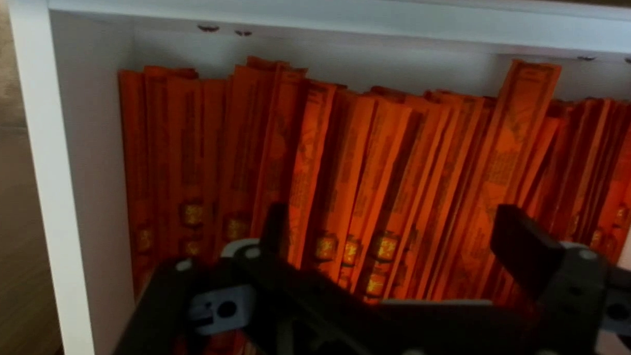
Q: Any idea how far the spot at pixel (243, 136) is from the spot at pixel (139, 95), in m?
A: 0.059
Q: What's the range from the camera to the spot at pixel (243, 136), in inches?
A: 8.8
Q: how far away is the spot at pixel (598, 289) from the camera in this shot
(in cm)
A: 9.2
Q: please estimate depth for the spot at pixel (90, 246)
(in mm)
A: 169
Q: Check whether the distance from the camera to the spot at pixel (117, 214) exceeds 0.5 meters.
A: No.
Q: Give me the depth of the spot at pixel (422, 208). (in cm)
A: 24.2
